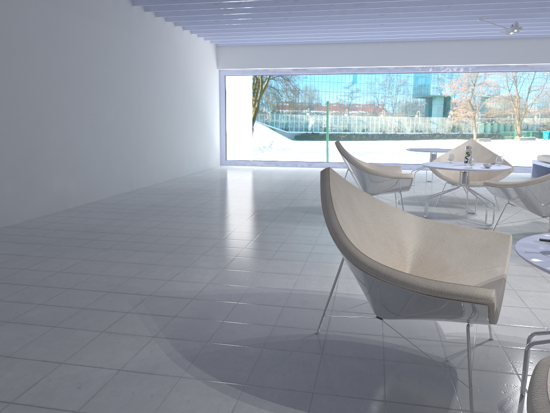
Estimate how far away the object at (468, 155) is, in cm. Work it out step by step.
Edge pixels: (468, 145), (467, 164)
Physical size ~ 18.1 cm
Size in the image = sqrt((468 - 467)**2 + (164 - 145)**2) = 19 px
Focal length ~ 480 px
Depth = focal length * physical size / size in the image = 480 * 18.1 / 19 = 457.3 cm
